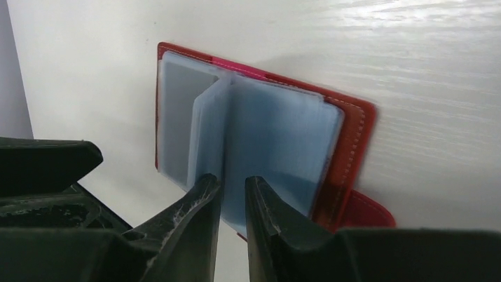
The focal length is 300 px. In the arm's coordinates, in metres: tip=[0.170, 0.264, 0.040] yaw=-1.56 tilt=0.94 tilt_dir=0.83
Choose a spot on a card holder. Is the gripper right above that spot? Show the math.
Card holder: at (249, 123)
Going straight down, the gripper lands at: (267, 166)
Error right in the picture ≈ -0.014 m
Error up in the picture ≈ 0.022 m
Picture right, in the arm's axes = (cos(yaw), sin(yaw)) = (cos(-1.56), sin(-1.56)) = (0.011, -1.000)
Picture up, in the arm's axes = (-sin(yaw), cos(yaw)) = (1.000, 0.011)
Move = error right · picture right + error up · picture up = -0.014 · (0.011, -1.000) + 0.022 · (1.000, 0.011) = (0.022, 0.014) m
Goal = tip + move = (0.170, 0.264) + (0.022, 0.014) = (0.192, 0.278) m
Length of the move = √(0.022² + 0.014²) = 0.026 m
Lined up (within 0.02 m)? 0.026 ≥ 0.02, so no
